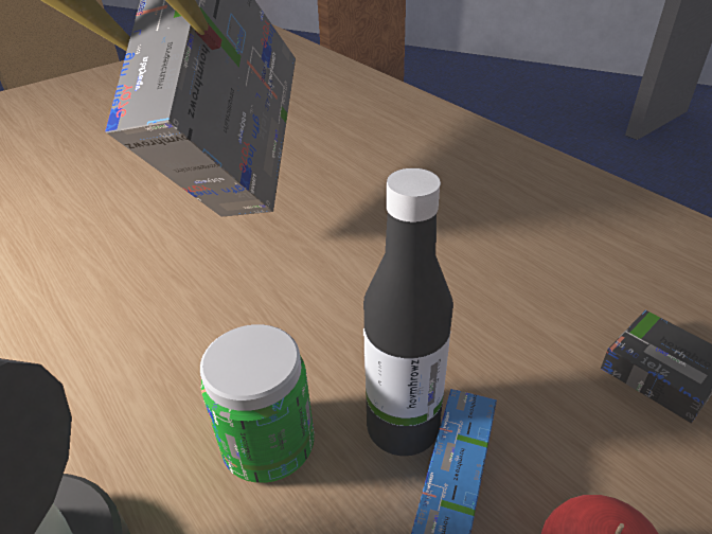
Q: Find which of the box seen at x=207, y=103 and the jar seen at x=259, y=402 lies farther from the camera.
A: the box
Q: Could you estimate how far the bottle seen at x=407, y=321 is from the camera?
A: ~36.0 cm
Q: the depth at the point at x=250, y=451?
A: ~40.5 cm
Q: Give the depth of the point at x=384, y=454 relative to the camera.
A: ~45.3 cm
Q: What's the distance from my viewpoint to the point at x=263, y=426?
A: ~38.8 cm
Q: Could you estimate how far the point at x=253, y=94 is from the camera?
A: ~55.3 cm
Q: Of the point at x=438, y=246 and the point at x=701, y=387, which sits deeper in the scene?
A: the point at x=438, y=246
